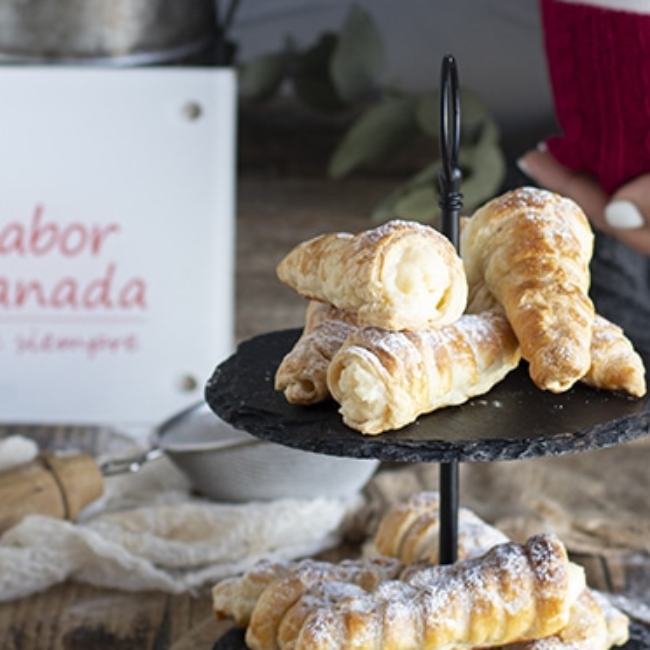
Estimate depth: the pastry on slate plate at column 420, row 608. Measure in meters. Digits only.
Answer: 0.882
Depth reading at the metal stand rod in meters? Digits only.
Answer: 0.897
